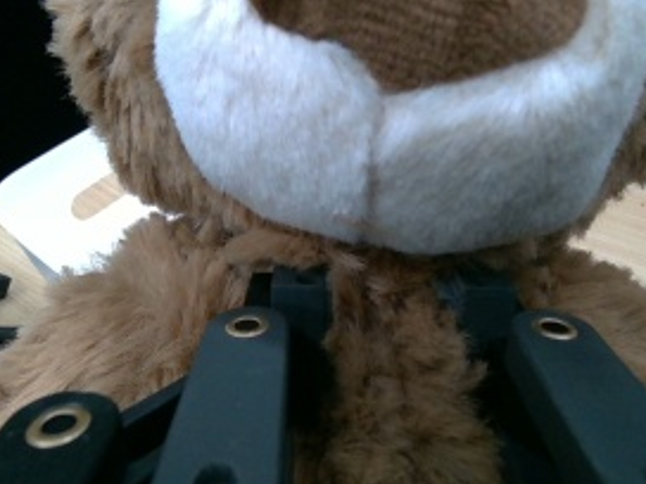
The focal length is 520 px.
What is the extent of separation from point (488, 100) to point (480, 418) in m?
0.045

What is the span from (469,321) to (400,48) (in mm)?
41

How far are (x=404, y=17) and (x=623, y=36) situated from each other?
2.7 cm

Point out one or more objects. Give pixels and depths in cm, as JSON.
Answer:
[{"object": "bear", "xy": [385, 183], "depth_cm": 7.2}]

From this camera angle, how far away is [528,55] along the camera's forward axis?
0.208ft

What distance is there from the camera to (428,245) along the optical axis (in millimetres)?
78

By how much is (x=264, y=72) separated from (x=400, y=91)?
1.8cm

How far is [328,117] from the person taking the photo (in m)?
0.069

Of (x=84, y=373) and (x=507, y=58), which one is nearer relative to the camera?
(x=507, y=58)

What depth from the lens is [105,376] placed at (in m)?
0.086

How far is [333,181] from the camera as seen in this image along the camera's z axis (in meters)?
0.074

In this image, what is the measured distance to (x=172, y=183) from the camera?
92mm

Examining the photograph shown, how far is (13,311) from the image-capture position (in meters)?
0.463

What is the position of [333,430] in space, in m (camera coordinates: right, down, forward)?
(0.002, 0.028, 0.077)

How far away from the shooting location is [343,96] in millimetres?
68

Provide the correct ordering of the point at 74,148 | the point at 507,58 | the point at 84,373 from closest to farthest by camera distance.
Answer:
the point at 507,58, the point at 84,373, the point at 74,148

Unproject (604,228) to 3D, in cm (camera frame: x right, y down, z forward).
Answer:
(24.1, -1.1, 43.7)

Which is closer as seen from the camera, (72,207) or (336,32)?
(336,32)
